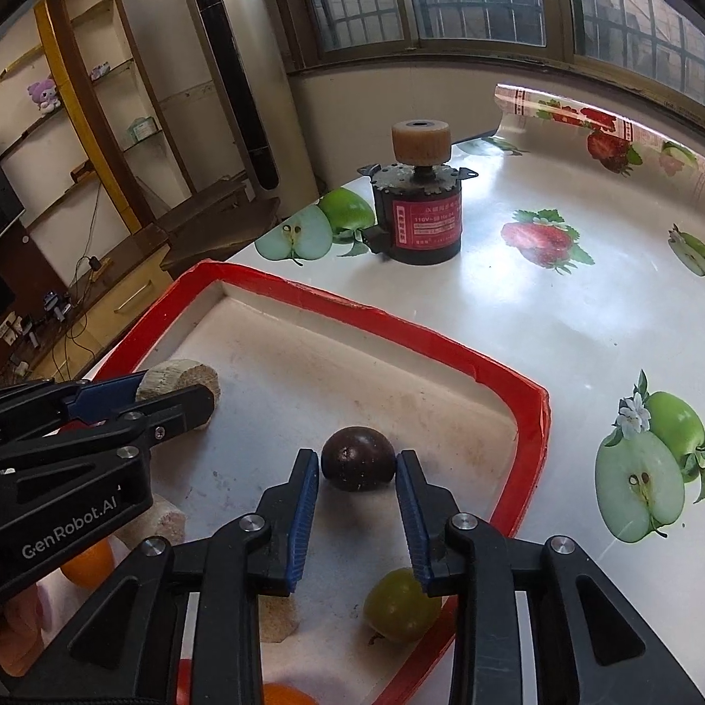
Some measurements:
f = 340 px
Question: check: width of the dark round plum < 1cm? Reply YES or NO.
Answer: NO

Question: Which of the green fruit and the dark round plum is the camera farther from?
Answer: dark round plum

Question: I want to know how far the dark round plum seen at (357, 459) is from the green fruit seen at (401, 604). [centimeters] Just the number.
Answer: 5.3

